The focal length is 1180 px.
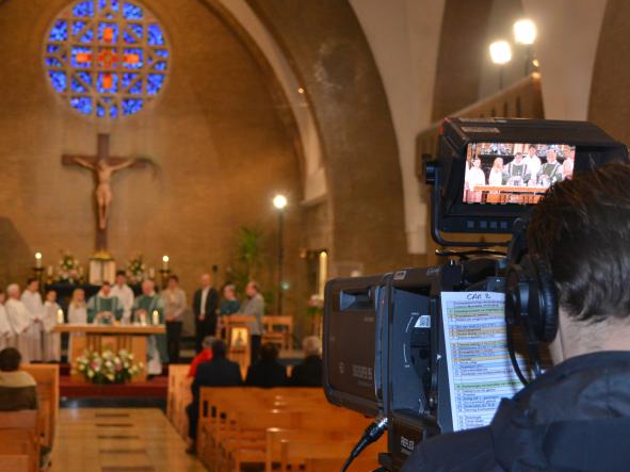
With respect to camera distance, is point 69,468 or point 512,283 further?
point 69,468

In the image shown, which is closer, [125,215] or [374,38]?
[374,38]

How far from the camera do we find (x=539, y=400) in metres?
1.45

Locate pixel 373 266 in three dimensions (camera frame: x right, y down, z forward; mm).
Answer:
(965, 509, 19520)

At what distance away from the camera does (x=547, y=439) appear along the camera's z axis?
56.1 inches

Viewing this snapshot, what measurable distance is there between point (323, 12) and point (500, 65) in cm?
296

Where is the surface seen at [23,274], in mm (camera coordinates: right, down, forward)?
(-6120, 807, 24793)

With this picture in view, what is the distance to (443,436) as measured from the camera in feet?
5.14

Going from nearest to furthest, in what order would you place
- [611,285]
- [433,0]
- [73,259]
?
[611,285], [433,0], [73,259]

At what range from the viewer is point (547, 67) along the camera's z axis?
48.7 feet

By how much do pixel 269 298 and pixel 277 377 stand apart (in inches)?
496

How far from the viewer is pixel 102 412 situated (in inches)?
637

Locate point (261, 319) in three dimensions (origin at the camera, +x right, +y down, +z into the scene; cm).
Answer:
(-91, 142, 2022)

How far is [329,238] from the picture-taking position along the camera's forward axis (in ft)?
63.6

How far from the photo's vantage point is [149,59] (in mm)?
25967

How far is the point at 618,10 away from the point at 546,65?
1.33 metres

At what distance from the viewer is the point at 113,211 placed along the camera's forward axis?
83.5ft

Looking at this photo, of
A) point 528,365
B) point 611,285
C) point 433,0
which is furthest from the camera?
point 433,0

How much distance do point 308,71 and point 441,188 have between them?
16771mm

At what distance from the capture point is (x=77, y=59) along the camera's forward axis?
25.7 m

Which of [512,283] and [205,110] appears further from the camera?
[205,110]

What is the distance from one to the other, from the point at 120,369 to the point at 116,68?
34.1 ft

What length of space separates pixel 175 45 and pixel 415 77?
26.6ft
